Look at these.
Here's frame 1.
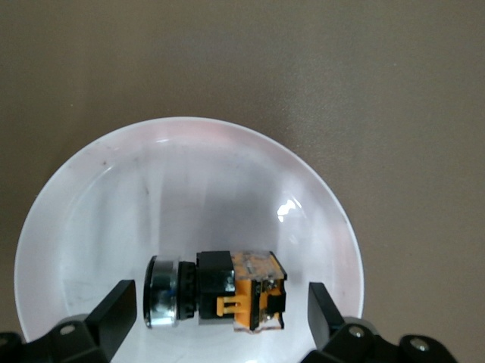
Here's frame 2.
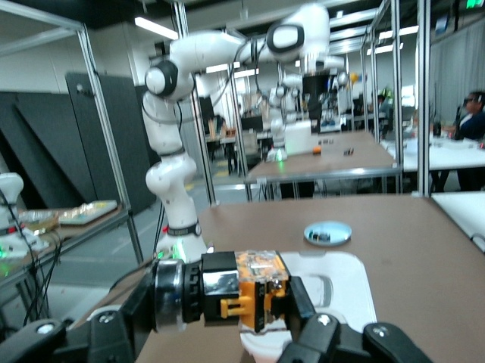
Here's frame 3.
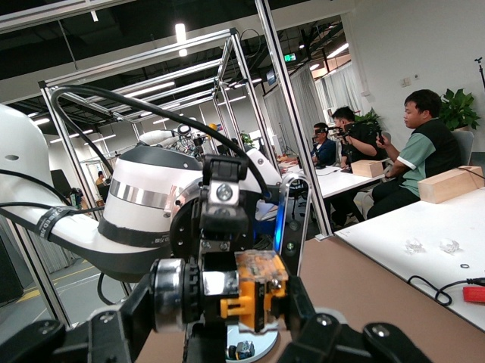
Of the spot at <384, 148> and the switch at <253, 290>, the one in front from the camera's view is the switch at <253, 290>.
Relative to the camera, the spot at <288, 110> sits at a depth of 1228 mm.
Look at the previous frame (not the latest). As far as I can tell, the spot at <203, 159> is 1733 mm from the camera.
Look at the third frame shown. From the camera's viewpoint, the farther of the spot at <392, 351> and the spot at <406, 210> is the spot at <406, 210>.
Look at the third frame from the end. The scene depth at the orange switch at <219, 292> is 137 mm.
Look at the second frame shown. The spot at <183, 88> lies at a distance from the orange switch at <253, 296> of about 924 mm.
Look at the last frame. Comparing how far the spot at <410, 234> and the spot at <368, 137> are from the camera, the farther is the spot at <368, 137>.
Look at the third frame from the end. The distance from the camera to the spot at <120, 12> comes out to 157 mm.
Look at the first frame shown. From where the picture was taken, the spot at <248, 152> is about 154 mm away.
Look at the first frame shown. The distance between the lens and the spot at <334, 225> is 157 mm.
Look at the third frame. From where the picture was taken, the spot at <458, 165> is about 1969 mm away.
